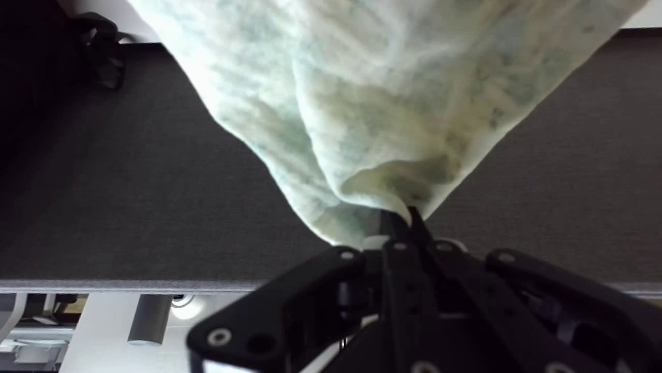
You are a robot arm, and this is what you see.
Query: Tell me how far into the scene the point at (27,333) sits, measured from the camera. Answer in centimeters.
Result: 242.0 centimeters
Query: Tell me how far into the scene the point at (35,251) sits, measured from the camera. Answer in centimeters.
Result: 48.0 centimeters
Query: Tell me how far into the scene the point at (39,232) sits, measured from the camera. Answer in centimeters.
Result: 49.4 centimeters
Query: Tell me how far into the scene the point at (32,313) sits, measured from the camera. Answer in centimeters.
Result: 243.3 centimeters
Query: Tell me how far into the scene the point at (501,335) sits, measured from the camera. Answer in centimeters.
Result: 8.1 centimeters
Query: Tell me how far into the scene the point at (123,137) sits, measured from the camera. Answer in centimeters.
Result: 57.1 centimeters
